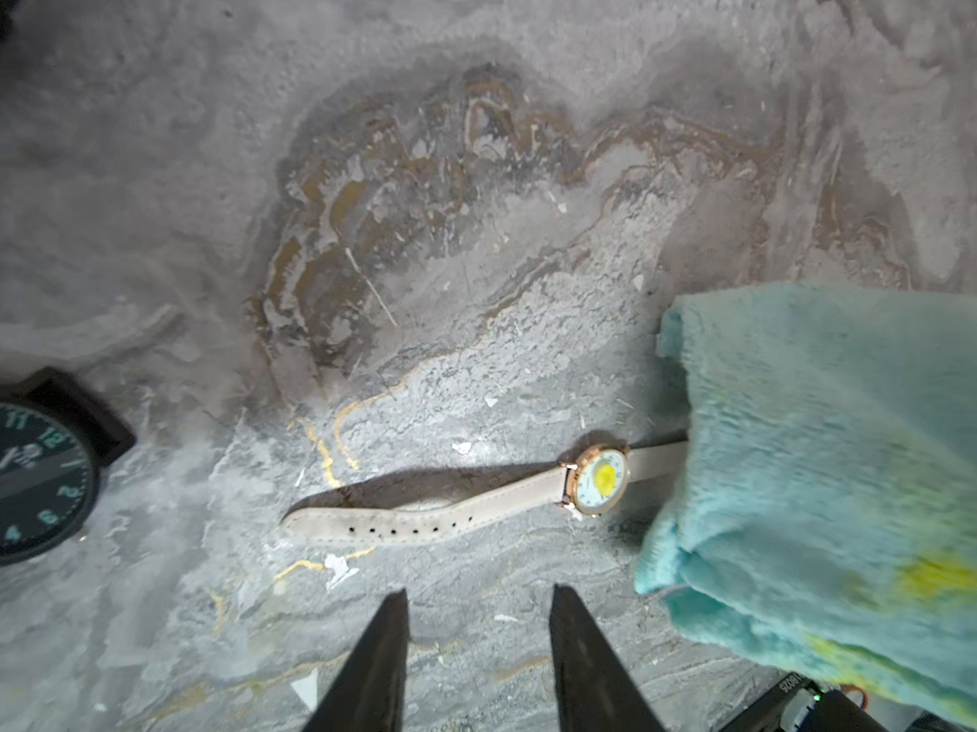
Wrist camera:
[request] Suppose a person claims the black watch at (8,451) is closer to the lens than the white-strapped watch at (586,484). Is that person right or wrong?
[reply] right
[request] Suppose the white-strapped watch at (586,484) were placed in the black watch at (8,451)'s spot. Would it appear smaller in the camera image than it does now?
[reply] no
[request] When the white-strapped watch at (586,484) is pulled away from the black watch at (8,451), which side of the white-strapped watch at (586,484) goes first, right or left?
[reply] right
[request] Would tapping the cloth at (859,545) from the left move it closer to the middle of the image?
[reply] no
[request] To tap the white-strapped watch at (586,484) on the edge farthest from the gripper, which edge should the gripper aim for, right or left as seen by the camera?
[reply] right
